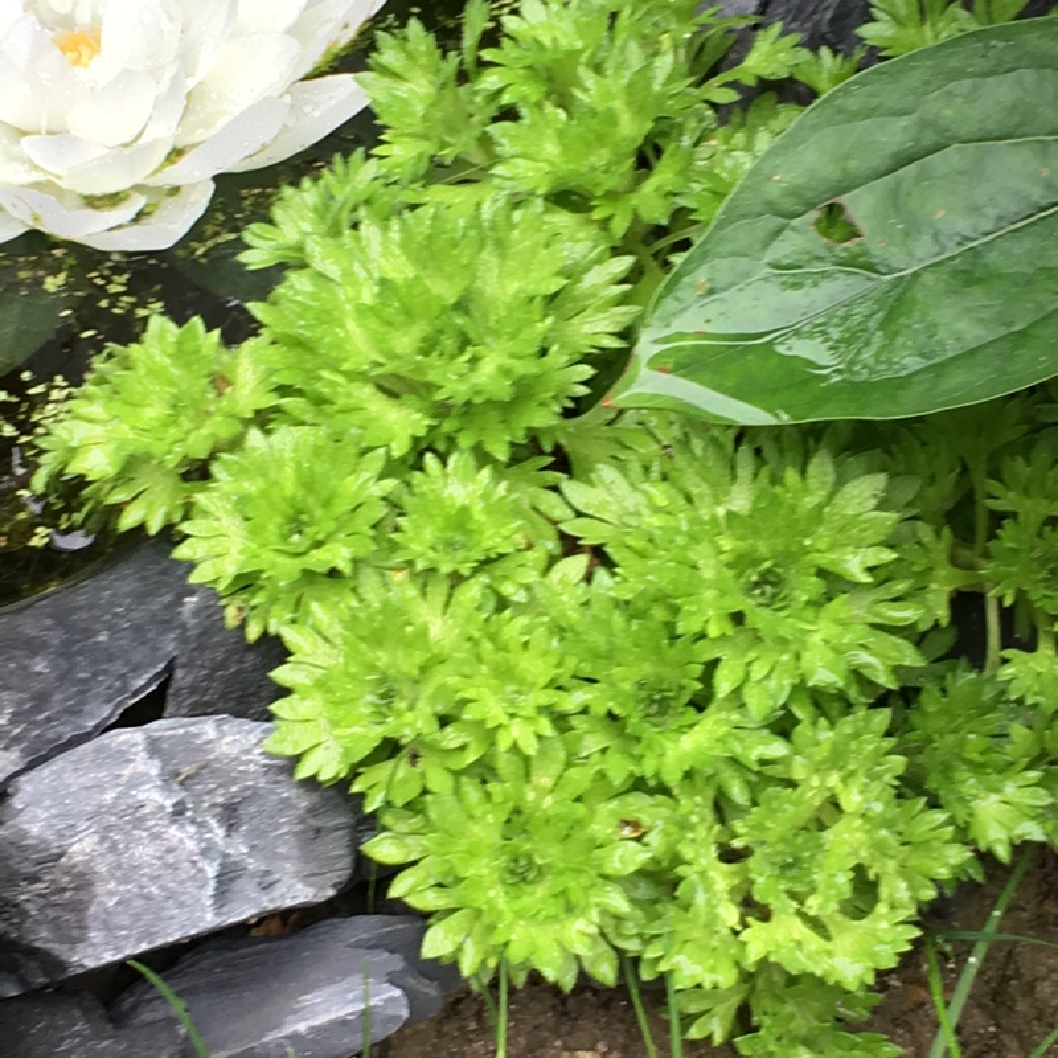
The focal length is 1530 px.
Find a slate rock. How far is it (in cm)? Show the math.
Location: (220, 664)
Edges: (184, 568), (258, 720)
Size in pixels = sqrt((258 - 184)**2 + (720 - 568)**2) = 169 px
Real size ~ 4.6 cm
Distance from the camera = focal length * real size / size in pixels = 1530 * 4.6 / 169 = 41.6 cm
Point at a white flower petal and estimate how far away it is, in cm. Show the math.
Location: (95, 163)
Edges: (27, 154), (159, 165)
Size in pixels = sqrt((159 - 27)**2 + (165 - 154)**2) = 132 px
Real size ~ 3.7 cm
Distance from the camera = focal length * real size / size in pixels = 1530 * 3.7 / 132 = 42.9 cm
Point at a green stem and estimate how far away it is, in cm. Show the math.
Location: (992, 635)
Edges: (992, 595), (992, 675)
Size in pixels = 675 - 595 = 80 px
Real size ~ 2.1 cm
Distance from the camera = focal length * real size / size in pixels = 1530 * 2.1 / 80 = 40.2 cm
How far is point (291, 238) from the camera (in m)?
0.424
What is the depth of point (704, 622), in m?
0.379
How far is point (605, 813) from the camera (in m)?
0.376
